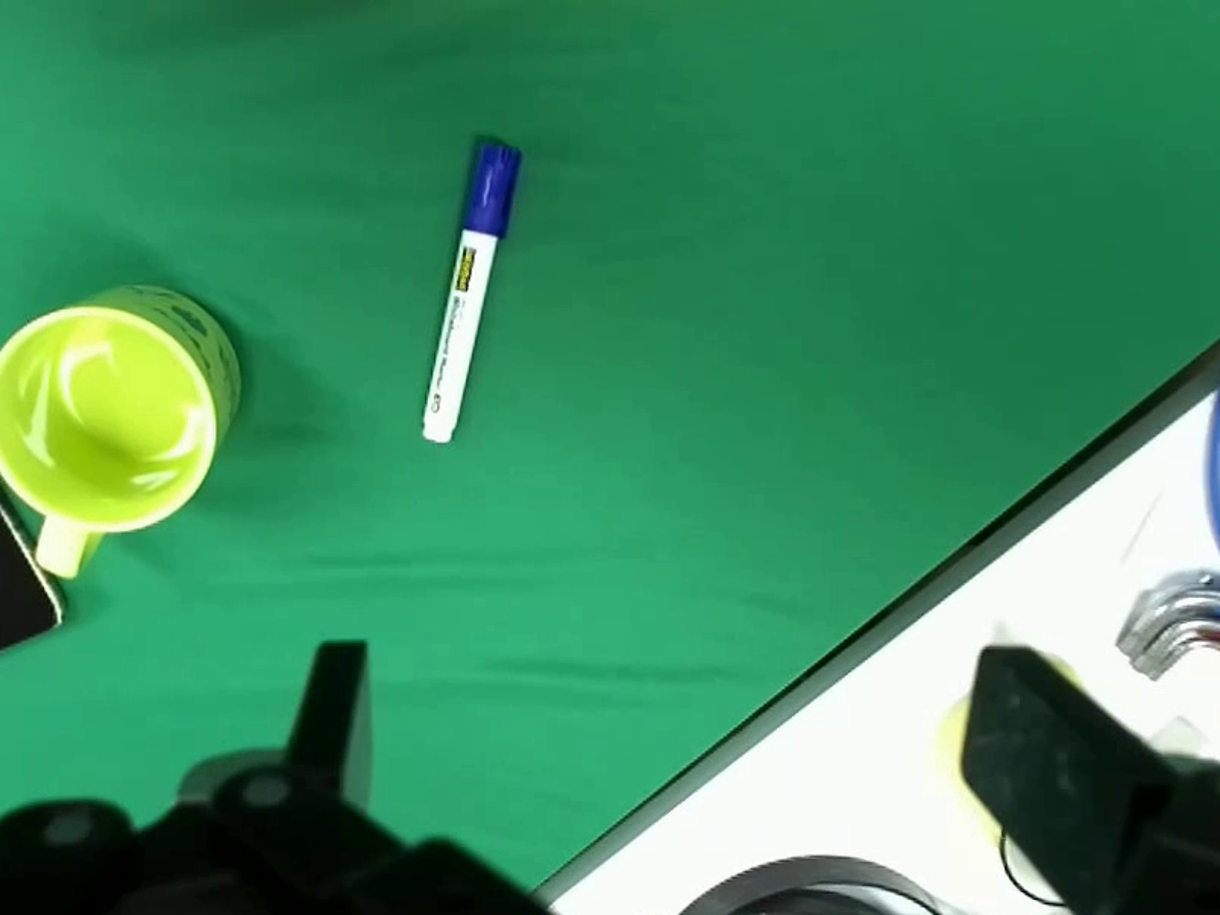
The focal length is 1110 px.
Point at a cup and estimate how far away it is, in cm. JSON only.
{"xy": [114, 377], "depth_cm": 48.5}
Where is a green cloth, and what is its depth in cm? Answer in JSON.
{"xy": [903, 222], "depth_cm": 51.6}
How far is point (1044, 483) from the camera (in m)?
0.597
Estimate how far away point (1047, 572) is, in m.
0.616
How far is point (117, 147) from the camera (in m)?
0.474
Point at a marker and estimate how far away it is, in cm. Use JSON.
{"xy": [498, 161], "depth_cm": 47.8}
